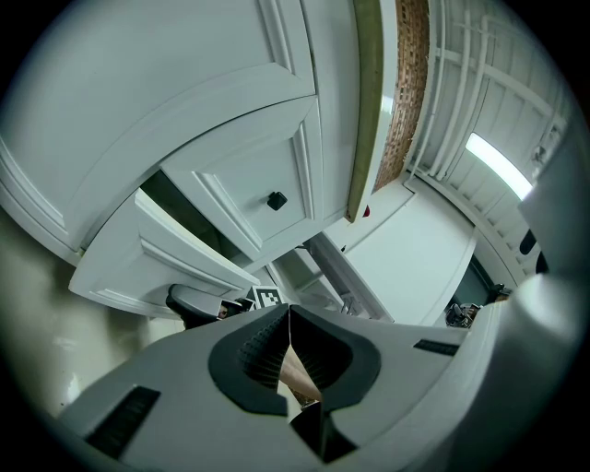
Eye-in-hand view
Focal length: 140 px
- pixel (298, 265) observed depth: 1.233 meters
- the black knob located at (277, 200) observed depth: 0.227 meters
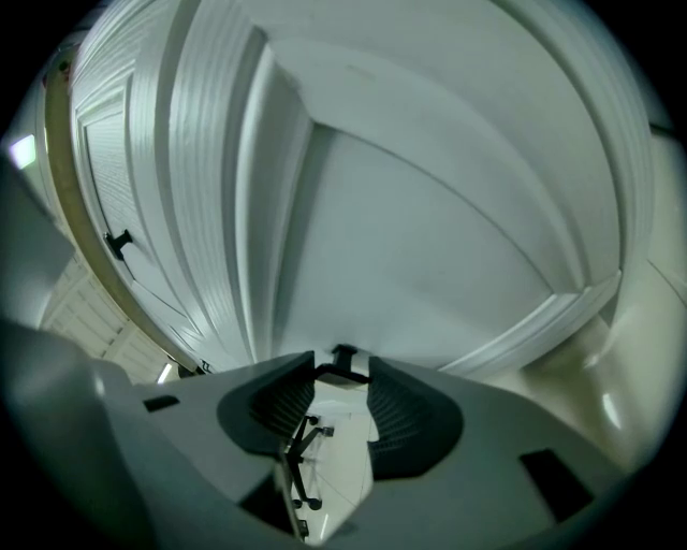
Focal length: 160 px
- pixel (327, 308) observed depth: 0.079 meters
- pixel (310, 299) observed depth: 0.076 meters
